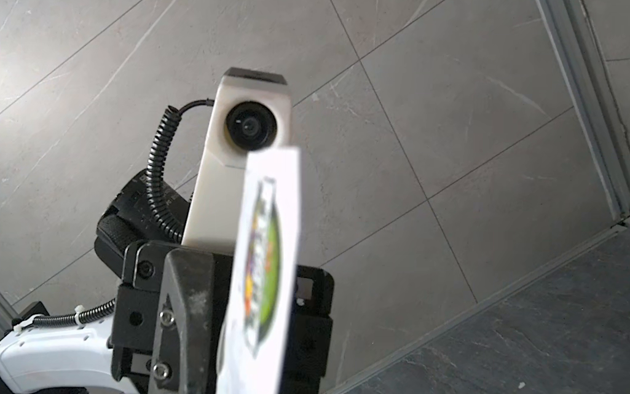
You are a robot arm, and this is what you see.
**Question:** please estimate depth for the point at (421,128)
Report lengths in mm. No need to be exact. Answer in JSON.
**Answer:** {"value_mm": 731}

**Question:** please estimate depth for the point at (343,218)
Report lengths in mm. No need to be exact. Answer in JSON.
**Answer:** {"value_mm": 733}

**Question:** please estimate depth for the point at (335,185)
Report lengths in mm. No need to be exact. Answer in JSON.
**Answer:** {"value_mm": 719}

**Question:** please estimate depth for the point at (282,321)
Report lengths in mm. No need to be exact. Answer in JSON.
**Answer:** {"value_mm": 64}

**Question:** please estimate depth for the point at (497,144)
Report lengths in mm. No need to be exact. Answer in JSON.
**Answer:** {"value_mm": 766}

**Question:** please estimate depth for the point at (531,74)
Report lengths in mm. No need to be exact. Answer in JSON.
**Answer:** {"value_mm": 754}

**Question:** For this image, determine the depth of the point at (363,23). Report lengths in mm. No need to be exact. Answer in JSON.
**Answer:** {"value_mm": 678}

